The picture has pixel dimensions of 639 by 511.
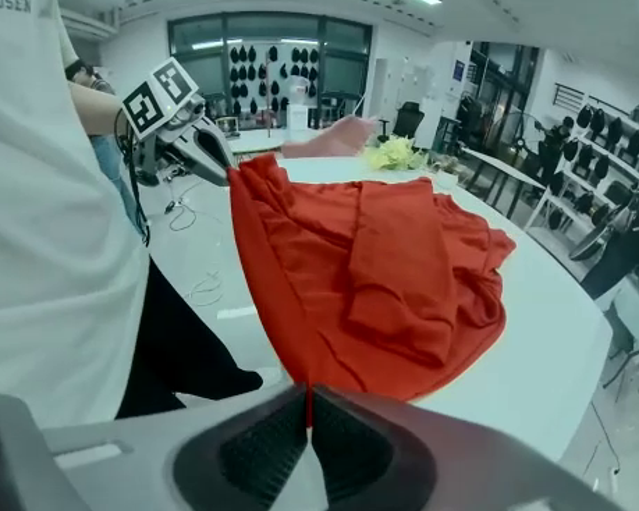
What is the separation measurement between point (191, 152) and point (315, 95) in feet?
14.788

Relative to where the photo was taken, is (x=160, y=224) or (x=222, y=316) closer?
(x=222, y=316)

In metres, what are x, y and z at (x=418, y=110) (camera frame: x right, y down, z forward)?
(1.670, -2.478, 3.118)

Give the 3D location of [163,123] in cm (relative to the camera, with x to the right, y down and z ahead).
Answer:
(-18.6, -16.8, 20.3)

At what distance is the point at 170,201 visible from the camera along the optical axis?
2.152 meters

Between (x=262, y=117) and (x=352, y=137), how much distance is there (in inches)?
118.64

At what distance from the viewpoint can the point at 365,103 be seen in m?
3.817

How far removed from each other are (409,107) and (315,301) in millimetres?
4315

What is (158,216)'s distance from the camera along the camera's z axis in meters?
1.902

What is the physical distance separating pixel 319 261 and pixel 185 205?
7.879 feet

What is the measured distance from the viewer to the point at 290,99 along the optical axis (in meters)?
3.260

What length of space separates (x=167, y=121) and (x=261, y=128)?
170.21 inches

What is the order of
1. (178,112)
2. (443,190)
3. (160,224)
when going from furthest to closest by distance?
1. (160,224)
2. (443,190)
3. (178,112)

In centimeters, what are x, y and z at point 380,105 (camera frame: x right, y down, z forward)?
(111.5, -273.7, 341.8)

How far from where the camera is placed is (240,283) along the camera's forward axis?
4.284 feet

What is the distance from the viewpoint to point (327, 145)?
1.563 m

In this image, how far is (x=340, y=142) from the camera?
5.123ft

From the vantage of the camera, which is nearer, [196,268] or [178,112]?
[178,112]

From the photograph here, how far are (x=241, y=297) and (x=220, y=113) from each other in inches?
150.95

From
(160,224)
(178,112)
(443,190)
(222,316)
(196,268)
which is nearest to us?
(178,112)

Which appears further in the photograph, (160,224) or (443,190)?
(160,224)

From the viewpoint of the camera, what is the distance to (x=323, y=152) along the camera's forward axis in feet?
5.282

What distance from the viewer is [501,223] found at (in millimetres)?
440
